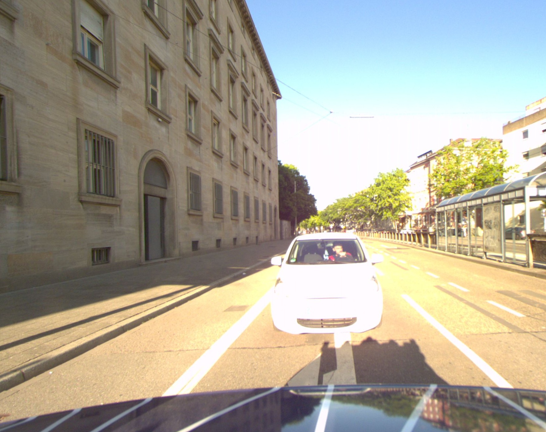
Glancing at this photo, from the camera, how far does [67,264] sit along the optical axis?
9.71 meters

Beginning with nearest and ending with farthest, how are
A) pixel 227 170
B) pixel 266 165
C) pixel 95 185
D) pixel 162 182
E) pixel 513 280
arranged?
pixel 513 280
pixel 95 185
pixel 162 182
pixel 227 170
pixel 266 165

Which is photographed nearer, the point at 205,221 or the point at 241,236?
the point at 205,221

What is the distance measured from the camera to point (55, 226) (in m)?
9.46

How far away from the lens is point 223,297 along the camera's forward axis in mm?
8253

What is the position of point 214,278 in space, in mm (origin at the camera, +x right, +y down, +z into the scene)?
(-1851, 2152, 10819)

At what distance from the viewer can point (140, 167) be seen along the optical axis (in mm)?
13060

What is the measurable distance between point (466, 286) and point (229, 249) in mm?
17286

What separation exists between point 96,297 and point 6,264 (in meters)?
1.97

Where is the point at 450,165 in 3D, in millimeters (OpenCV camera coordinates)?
(23801, -6828, 37170)

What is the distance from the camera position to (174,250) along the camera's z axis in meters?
15.3

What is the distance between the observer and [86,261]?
1035 centimetres

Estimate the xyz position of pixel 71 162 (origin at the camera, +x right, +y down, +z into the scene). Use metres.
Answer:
(-5.55, -1.47, 10.08)

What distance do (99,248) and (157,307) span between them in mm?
4925

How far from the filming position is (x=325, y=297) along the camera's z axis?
3.97 metres

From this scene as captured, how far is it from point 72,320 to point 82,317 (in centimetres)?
16

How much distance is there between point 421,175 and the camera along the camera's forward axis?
6116 cm

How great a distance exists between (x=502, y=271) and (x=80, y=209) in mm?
13271

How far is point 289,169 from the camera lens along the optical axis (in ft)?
189

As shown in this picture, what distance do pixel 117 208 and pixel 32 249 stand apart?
10.3 feet

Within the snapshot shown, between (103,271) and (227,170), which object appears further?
(227,170)

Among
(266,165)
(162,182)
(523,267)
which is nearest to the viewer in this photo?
(523,267)

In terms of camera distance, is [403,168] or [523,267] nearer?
[523,267]
